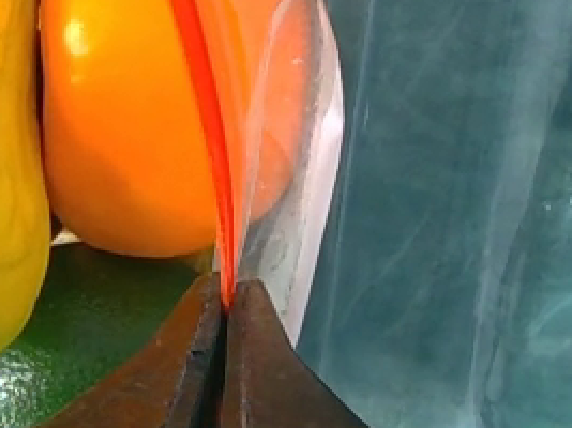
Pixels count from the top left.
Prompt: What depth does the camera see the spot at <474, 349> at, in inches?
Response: 11.0 in

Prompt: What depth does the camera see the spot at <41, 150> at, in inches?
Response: 6.4 in

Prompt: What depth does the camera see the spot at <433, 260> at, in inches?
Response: 11.0 in

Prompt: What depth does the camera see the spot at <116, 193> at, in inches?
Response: 6.4 in

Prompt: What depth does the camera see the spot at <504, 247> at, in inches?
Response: 10.4 in

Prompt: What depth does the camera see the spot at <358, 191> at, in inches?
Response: 11.3 in

